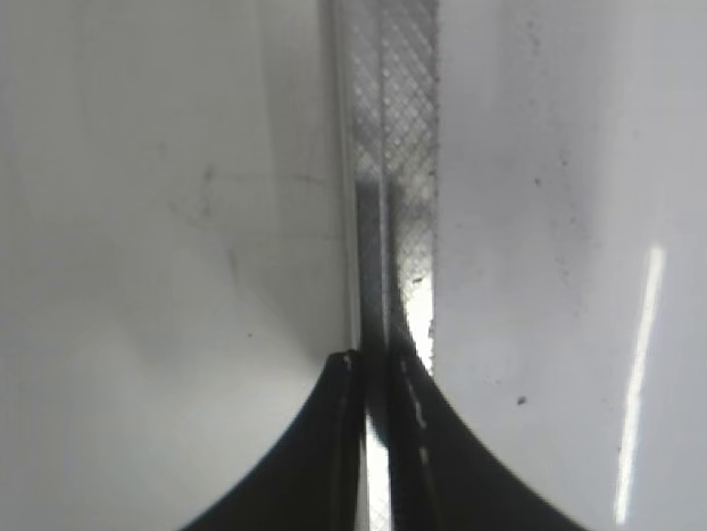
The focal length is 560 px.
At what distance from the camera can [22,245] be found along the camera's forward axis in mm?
112

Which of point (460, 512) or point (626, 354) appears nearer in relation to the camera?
point (460, 512)

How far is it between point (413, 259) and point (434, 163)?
0.020 meters

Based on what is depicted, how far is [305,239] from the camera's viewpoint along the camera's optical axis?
0.112 m

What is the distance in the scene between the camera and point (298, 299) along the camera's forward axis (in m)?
0.118

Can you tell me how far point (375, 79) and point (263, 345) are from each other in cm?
6.4

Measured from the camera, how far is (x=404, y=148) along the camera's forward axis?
104mm

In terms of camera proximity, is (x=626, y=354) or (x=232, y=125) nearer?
(x=232, y=125)

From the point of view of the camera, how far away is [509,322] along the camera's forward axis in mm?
122

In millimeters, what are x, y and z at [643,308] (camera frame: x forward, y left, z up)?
(129, -66, -10)

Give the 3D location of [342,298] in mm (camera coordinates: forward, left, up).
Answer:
(119, 2, -7)

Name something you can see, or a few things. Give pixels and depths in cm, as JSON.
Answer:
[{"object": "frame strip", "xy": [400, 164], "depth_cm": 10.5}]

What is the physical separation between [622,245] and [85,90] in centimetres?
11.2

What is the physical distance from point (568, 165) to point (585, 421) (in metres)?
0.065

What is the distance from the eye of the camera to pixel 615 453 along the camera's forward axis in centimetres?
14.5

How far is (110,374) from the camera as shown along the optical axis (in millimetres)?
126

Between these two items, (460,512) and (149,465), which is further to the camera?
(149,465)

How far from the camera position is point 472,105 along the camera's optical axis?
0.103 metres
